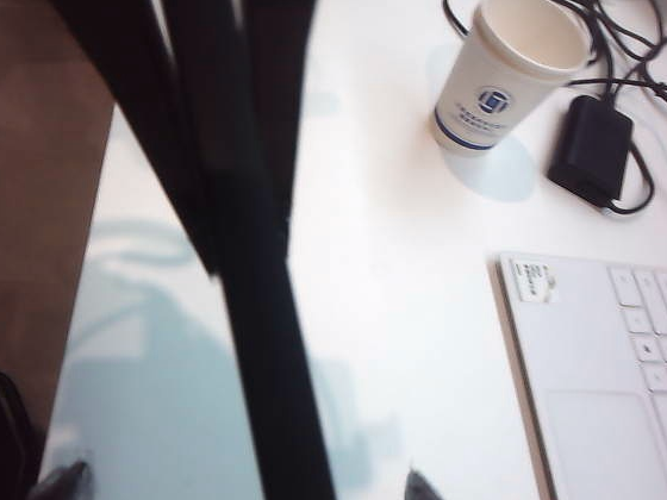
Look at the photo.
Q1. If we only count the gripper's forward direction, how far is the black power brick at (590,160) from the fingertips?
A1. About 0.325 metres.

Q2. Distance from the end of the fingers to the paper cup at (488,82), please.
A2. About 0.315 metres.

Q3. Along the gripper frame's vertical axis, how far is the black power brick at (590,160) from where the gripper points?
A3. Down 0.064 metres.

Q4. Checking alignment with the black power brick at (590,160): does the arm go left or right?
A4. Right.

